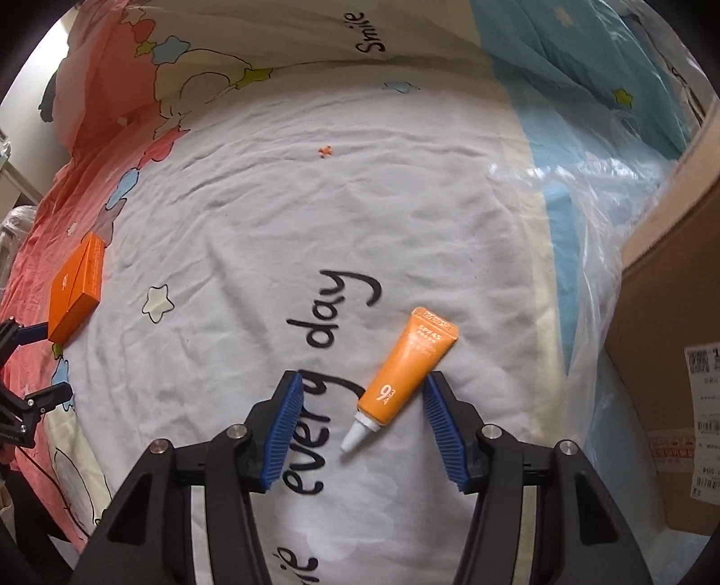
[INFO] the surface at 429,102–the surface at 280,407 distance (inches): 10.1
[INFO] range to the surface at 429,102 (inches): 7.5
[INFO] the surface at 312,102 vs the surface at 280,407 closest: surface at 280,407
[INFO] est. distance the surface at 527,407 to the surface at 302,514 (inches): 4.7
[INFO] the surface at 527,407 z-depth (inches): 4.3
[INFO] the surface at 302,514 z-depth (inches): 4.0
